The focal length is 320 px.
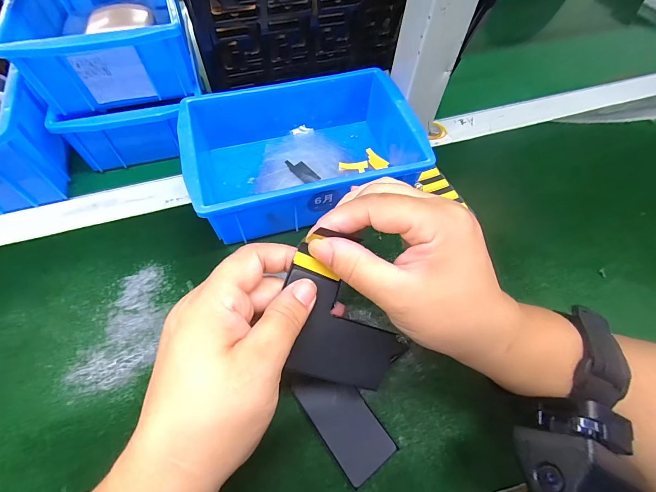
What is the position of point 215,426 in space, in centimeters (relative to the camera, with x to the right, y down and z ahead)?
(-4.2, 6.8, 12.0)

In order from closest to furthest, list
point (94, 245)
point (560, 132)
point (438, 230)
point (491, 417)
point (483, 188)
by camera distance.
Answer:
point (438, 230) → point (491, 417) → point (94, 245) → point (483, 188) → point (560, 132)

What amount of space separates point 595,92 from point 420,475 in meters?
0.502

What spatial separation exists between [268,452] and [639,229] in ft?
1.236

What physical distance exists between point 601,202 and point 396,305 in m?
0.298

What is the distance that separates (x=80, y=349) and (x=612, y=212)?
478 mm

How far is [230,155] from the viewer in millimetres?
333

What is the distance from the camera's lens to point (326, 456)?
8.09 inches

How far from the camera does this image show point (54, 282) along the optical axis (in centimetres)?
26.5

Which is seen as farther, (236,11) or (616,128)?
(616,128)

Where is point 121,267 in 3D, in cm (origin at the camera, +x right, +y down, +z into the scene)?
(-17.6, 1.8, 27.2)

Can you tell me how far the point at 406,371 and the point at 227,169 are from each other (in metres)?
0.250

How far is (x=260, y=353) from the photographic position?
0.444 ft

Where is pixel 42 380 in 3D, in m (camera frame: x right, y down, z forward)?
(-0.200, 0.094, 0.224)

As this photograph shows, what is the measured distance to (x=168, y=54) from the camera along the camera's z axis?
0.885 ft

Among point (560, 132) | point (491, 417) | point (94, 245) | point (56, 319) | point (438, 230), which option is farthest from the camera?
point (560, 132)

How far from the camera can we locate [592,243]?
0.301 metres

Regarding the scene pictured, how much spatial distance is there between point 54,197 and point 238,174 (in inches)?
6.64

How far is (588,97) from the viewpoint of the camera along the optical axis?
0.419 m

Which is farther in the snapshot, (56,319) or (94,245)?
(94,245)

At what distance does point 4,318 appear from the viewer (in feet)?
0.809

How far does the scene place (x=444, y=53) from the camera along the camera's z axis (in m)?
0.274

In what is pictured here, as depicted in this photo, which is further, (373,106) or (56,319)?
(373,106)
